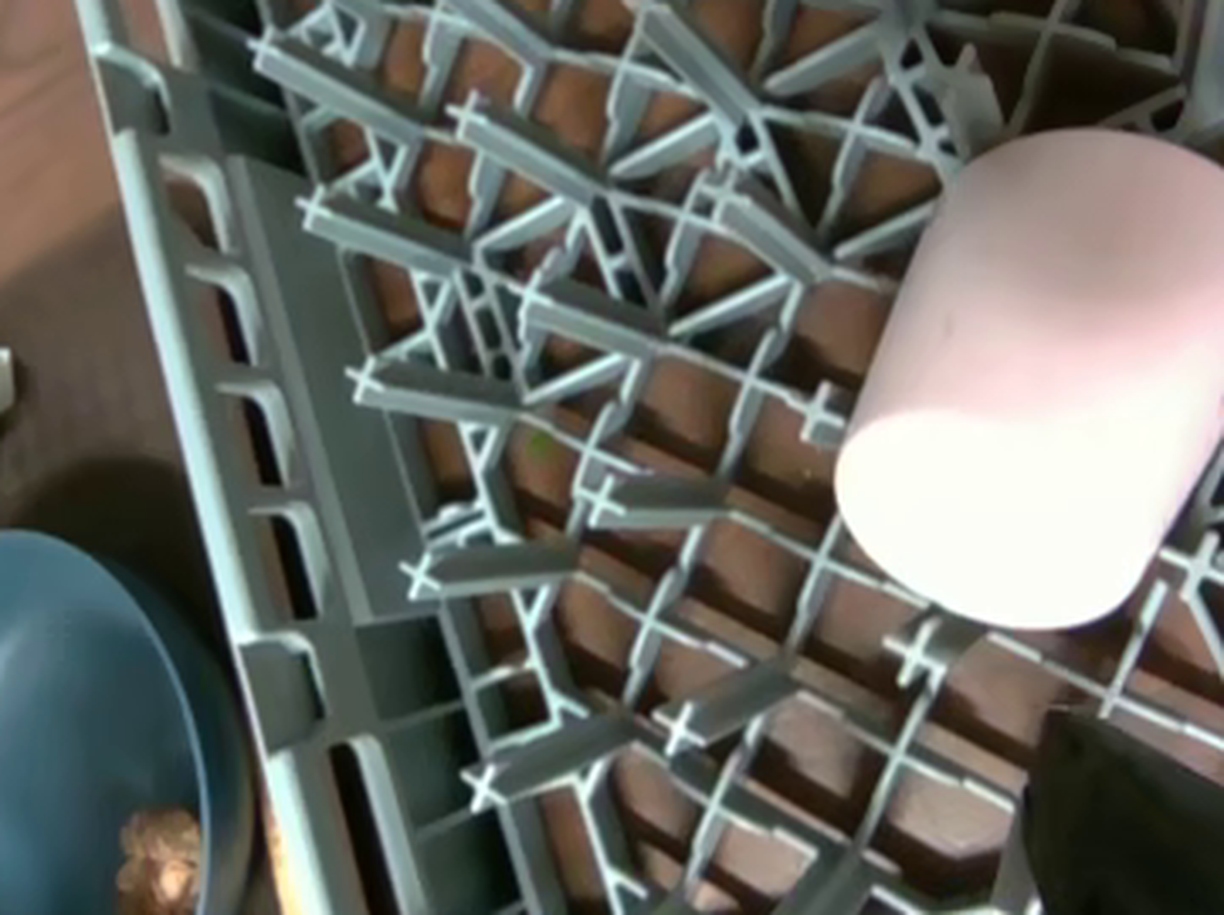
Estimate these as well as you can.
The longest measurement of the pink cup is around 10.3 cm.
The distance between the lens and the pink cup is 19.7 cm.
